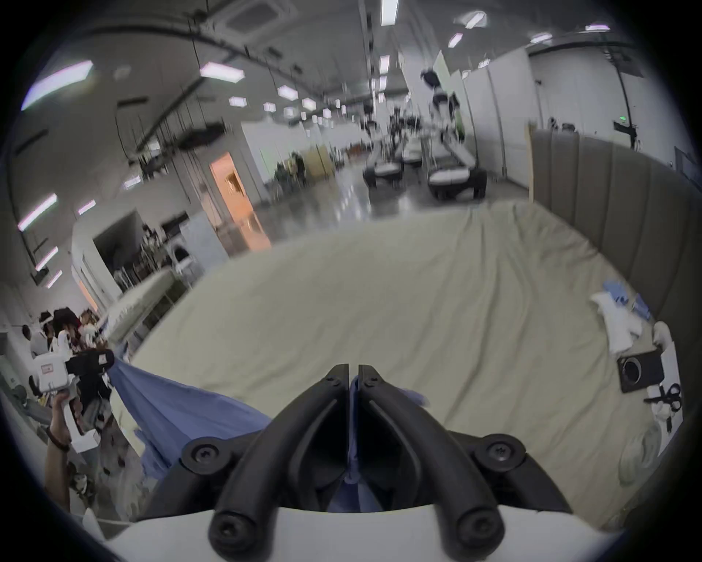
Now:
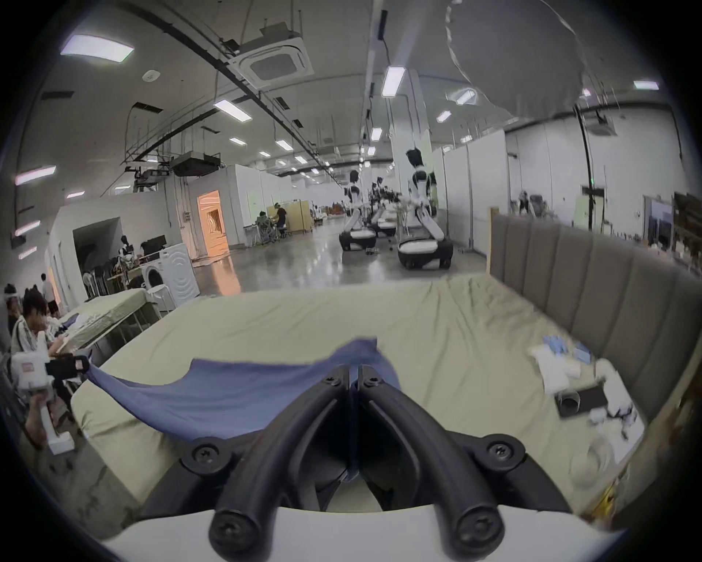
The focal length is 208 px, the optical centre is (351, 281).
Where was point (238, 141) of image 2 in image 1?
[237, 100]
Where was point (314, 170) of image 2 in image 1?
[326, 112]
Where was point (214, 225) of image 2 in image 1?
[233, 188]
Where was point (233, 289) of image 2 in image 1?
[263, 246]
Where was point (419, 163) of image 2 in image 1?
[437, 84]
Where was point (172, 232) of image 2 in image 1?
[192, 206]
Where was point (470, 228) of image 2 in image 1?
[501, 155]
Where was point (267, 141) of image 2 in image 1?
[268, 92]
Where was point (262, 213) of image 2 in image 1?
[280, 166]
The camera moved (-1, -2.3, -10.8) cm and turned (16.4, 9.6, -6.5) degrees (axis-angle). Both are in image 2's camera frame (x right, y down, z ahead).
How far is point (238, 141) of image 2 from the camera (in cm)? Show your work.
Same point in image 1: (237, 100)
Lens distortion: too large to triangulate
Depth ≈ 674.5 cm
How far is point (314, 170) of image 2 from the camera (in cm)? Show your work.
Same point in image 1: (326, 112)
Lens distortion: too large to triangulate
Depth ≈ 753.0 cm
